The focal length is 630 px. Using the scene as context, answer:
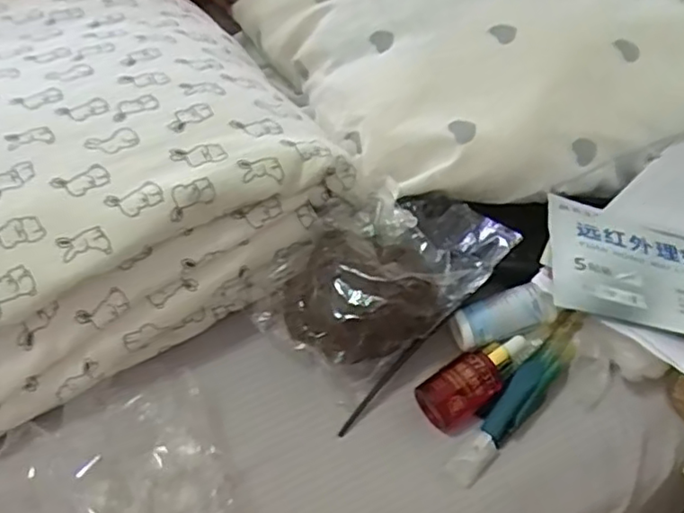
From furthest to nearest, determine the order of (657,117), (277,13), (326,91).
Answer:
1. (277,13)
2. (326,91)
3. (657,117)

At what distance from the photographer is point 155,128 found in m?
0.442

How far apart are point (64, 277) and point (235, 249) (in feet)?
0.356

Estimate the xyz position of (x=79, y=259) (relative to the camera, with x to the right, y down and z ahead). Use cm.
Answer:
(-15.9, 0.2, 39.6)

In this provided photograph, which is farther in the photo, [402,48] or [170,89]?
[402,48]

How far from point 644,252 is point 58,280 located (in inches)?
15.83

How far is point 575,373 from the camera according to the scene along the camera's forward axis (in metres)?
0.446

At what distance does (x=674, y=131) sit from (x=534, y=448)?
0.935 feet

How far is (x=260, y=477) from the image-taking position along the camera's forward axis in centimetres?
41.8

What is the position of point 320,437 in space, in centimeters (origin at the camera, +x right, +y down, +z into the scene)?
(-1.4, 12.4, 43.0)

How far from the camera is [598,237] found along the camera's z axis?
463 millimetres

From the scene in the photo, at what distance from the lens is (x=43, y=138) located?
0.438 m

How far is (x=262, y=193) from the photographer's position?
1.426 feet

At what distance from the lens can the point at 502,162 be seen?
480mm

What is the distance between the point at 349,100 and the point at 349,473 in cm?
30.4

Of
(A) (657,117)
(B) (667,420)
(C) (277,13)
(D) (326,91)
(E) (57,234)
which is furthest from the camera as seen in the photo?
(C) (277,13)

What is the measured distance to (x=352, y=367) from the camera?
447 mm

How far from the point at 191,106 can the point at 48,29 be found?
193 mm

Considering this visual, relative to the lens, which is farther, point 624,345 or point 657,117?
point 657,117

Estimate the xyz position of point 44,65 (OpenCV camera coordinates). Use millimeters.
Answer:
(-228, -146, 508)

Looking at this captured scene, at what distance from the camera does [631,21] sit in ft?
1.735

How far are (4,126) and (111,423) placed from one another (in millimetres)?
213
